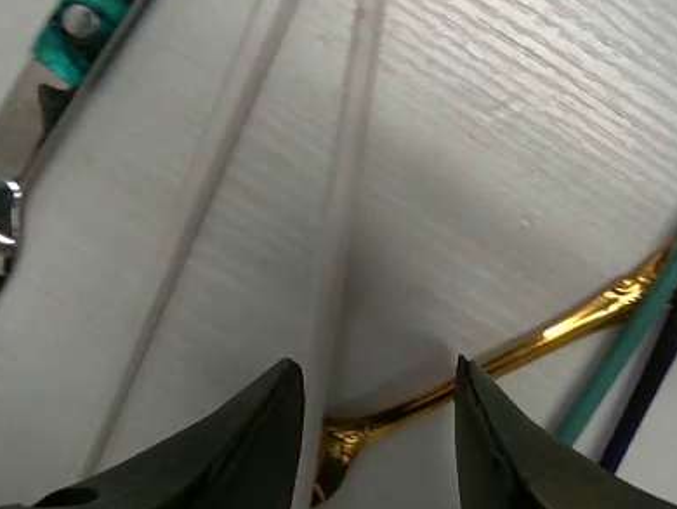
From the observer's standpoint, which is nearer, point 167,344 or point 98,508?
point 98,508

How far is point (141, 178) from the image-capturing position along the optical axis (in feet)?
0.526

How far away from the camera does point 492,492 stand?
8.4 cm

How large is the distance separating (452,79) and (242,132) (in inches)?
1.89

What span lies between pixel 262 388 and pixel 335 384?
0.044m

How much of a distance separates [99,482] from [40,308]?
0.316ft

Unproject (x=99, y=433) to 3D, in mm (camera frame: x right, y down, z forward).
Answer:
(-59, 45, 173)

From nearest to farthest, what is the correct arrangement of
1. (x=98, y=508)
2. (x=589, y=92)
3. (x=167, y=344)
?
(x=98, y=508) → (x=589, y=92) → (x=167, y=344)

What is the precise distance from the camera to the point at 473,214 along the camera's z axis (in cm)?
15.4

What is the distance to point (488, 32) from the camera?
14.7 centimetres

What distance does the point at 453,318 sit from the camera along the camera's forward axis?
159mm

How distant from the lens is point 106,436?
173mm

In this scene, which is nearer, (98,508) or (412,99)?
(98,508)

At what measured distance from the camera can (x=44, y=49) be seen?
0.153 m

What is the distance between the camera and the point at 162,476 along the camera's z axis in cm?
8.4

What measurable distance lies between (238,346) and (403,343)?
4.0 centimetres

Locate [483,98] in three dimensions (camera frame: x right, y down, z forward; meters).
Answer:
(0.032, -0.034, 0.149)

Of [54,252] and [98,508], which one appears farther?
[54,252]

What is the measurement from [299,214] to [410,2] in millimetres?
52

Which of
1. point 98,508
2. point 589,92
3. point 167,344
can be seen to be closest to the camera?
point 98,508

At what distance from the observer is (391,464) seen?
16.6 centimetres

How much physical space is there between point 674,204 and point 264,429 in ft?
0.343

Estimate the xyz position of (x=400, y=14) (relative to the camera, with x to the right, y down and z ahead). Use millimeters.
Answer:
(13, -51, 148)
